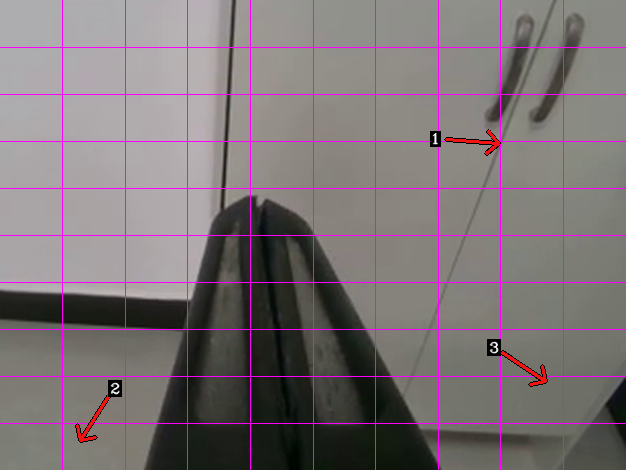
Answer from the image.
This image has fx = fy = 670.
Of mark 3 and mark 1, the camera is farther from mark 3.
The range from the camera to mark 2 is 87.4 cm.
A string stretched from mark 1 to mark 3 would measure 33.6 cm.
